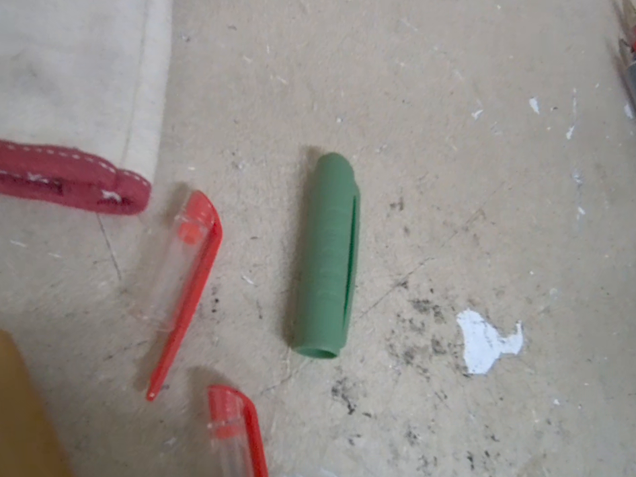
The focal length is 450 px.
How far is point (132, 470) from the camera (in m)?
0.106
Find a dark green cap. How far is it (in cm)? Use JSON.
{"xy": [327, 264], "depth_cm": 12.7}
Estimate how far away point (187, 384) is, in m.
0.115
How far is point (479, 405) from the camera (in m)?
0.150
